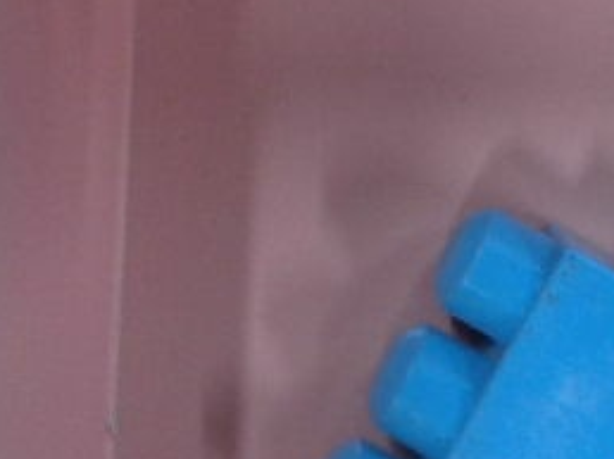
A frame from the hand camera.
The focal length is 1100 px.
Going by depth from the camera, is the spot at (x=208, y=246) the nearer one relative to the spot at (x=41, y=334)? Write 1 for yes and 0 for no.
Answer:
0
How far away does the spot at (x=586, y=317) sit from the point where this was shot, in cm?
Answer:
approx. 24.5 cm
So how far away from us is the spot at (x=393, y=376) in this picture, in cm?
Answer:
approx. 26.3 cm
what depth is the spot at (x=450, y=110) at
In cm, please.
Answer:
approx. 27.1 cm
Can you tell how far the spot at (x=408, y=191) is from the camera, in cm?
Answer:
approx. 27.6 cm
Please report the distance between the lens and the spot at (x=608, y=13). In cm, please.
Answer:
approx. 26.4 cm
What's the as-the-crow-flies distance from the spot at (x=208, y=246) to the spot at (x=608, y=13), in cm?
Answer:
approx. 11.5 cm
